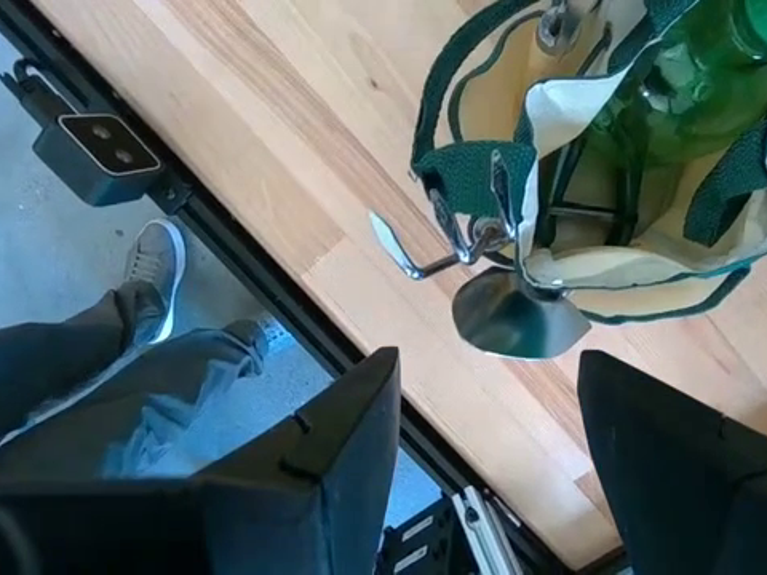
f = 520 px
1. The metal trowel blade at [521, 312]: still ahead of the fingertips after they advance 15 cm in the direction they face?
nope
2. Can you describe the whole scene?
A fabric bag with dark green straps sits on a light wooden table, holding metal garden tools and a clear green bottle. Two dark gripper fingers reach in from the bottom of the view. Beyond the table's black edge, a small camera-like device is mounted and a person's legs and a grey shoe can be seen on the floor.
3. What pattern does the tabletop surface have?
Light wood grain in joined planks
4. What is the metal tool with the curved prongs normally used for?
It is normally used for loosening and raking soil in a garden.
